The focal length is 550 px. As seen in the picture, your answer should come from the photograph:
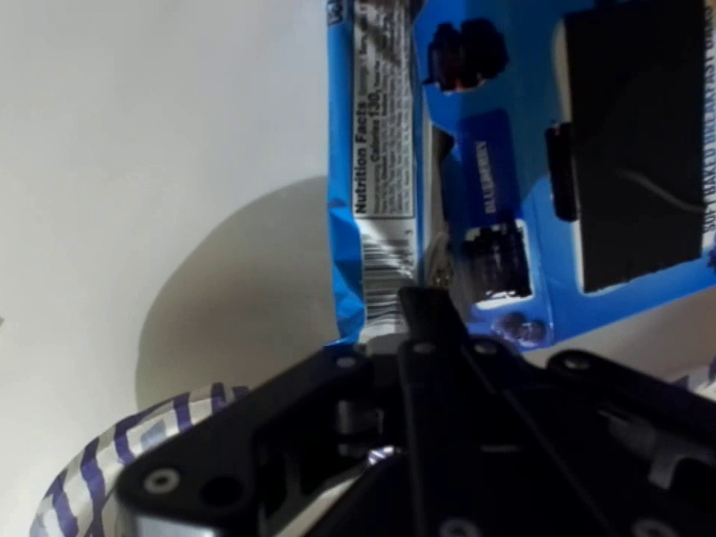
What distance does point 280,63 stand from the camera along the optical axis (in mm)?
182

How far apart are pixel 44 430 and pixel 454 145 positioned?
176 mm

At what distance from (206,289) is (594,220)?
0.438 ft

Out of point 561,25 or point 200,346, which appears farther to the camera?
point 200,346

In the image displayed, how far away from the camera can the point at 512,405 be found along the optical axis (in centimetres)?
10.3

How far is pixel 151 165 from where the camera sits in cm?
17.9

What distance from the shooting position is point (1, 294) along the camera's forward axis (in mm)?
177

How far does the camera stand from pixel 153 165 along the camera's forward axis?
18.0 centimetres

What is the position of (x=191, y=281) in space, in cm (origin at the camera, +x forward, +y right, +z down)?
(19.4, -6.0, 0.5)

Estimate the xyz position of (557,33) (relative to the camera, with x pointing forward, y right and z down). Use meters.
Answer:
(0.161, 0.057, -0.067)

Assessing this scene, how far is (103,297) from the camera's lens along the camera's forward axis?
7.36 inches

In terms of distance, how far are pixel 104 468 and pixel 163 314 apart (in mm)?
55

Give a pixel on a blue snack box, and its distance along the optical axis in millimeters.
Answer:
(563,314), 189 millimeters

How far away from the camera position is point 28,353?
7.29 inches

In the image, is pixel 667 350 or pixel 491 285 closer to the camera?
pixel 491 285

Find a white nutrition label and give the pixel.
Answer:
(385, 149)

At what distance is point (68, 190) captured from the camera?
0.174 metres

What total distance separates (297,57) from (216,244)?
0.070 m
